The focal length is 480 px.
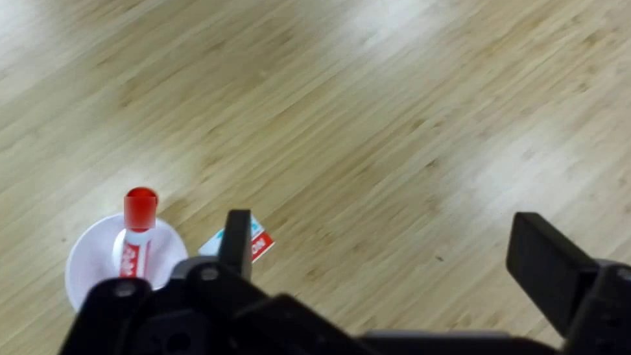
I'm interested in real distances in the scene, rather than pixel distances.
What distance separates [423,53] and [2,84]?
34.7cm

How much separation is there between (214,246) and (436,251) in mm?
195

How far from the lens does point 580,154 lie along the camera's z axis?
1.534 feet

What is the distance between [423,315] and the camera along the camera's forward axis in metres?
0.423

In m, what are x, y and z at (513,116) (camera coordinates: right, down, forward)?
(0.184, -0.057, 0.452)

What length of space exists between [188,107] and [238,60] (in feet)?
0.189

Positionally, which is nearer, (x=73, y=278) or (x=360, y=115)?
(x=73, y=278)

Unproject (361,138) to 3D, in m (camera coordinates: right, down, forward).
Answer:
(0.040, -0.034, 0.416)

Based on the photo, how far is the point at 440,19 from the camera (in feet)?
1.436

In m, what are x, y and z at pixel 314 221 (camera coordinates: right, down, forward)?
(-0.001, 0.037, 0.403)

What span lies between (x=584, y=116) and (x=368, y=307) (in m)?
0.280

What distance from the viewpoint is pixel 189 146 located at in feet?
1.253

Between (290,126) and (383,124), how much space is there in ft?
0.273

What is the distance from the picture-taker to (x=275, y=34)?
401 mm

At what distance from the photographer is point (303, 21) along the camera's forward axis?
407 mm

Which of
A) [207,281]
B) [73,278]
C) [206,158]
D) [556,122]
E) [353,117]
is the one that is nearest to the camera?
[207,281]

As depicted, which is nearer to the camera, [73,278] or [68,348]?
[68,348]

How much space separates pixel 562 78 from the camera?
46.6 cm

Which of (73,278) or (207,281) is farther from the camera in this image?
(73,278)

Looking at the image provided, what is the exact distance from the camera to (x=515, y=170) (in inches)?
17.75

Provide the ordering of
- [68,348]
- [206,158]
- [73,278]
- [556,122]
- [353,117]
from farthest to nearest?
[556,122], [353,117], [206,158], [73,278], [68,348]

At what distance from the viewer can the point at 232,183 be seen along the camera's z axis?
38.9 centimetres

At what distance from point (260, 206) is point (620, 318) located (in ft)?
1.035
